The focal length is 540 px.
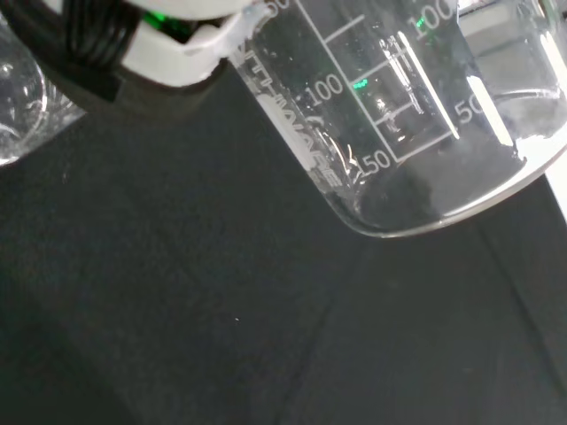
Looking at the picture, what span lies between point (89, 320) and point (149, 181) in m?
0.071

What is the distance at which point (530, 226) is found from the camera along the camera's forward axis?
0.693m

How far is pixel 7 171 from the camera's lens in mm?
205

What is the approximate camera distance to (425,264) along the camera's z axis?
0.447 m

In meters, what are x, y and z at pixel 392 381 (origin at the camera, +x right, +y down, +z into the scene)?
(0.072, 0.113, 0.366)

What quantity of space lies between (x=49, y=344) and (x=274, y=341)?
122mm

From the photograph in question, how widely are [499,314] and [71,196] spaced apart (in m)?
0.449

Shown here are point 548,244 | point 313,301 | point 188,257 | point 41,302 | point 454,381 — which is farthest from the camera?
point 548,244

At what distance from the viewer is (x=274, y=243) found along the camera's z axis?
310 millimetres

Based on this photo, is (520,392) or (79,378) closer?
(79,378)

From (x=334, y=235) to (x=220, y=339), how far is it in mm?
125

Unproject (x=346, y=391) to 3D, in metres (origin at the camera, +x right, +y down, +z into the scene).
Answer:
(0.036, 0.107, 0.325)

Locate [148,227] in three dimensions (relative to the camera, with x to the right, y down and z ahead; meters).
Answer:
(-0.063, 0.007, 0.246)

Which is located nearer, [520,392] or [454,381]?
[454,381]

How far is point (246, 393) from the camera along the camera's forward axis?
0.872 ft

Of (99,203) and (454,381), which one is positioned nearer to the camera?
(99,203)

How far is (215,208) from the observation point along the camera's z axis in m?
0.282

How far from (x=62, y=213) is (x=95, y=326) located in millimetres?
47

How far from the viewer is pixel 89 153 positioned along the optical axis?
0.233 metres

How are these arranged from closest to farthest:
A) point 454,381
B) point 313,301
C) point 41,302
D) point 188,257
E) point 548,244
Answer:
point 41,302 → point 188,257 → point 313,301 → point 454,381 → point 548,244

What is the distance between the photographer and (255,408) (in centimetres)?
26.8

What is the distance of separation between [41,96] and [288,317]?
16.9 centimetres

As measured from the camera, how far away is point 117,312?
22.5 cm
